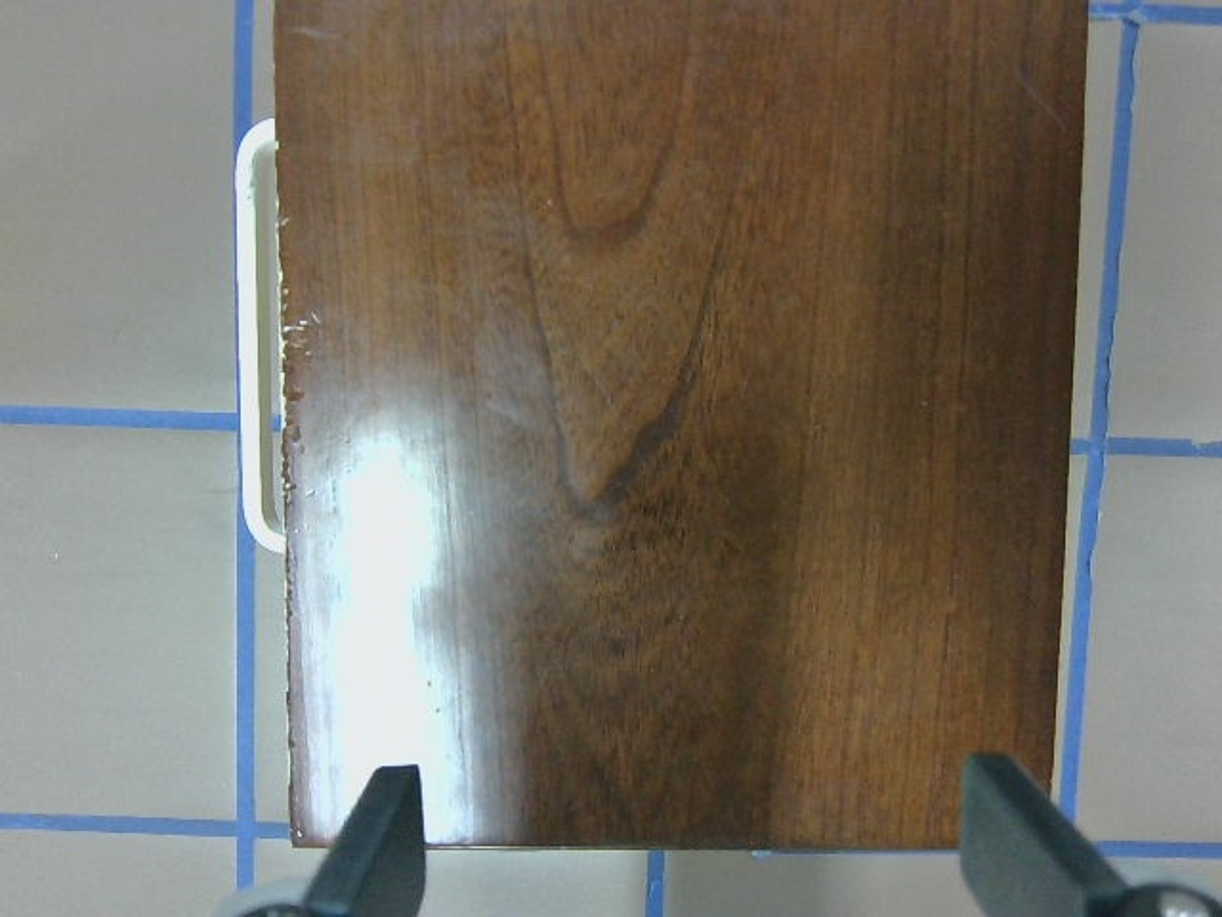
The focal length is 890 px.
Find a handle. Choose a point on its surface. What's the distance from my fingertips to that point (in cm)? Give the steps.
Where the fingertips would meet: at (684, 779), depth ≈ 16.0 cm
Handle: at (260, 138), depth ≈ 33.8 cm
Ahead = object depth − fingertip depth = 33.8 − 16.0 = 17.8 cm
Right of the fingertips ≈ -14.8 cm
Down from the fingertips ≈ -18.1 cm
Distance = √(ahead² + right² + down²) = √(17.8² + (-14.8)² + (-18.1)²) = 29.4 cm
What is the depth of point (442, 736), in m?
0.303
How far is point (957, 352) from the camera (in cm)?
29.4
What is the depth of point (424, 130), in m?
0.287
